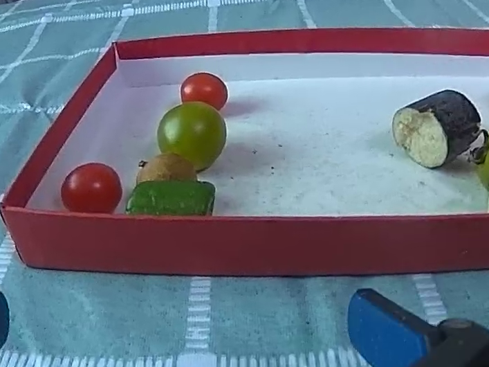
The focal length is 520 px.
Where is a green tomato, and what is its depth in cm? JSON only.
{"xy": [191, 130], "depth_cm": 25.0}
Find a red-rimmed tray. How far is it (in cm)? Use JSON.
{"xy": [318, 192], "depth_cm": 23.6}
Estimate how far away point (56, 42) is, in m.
0.48
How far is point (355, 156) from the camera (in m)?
0.26
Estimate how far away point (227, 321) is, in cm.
18.4
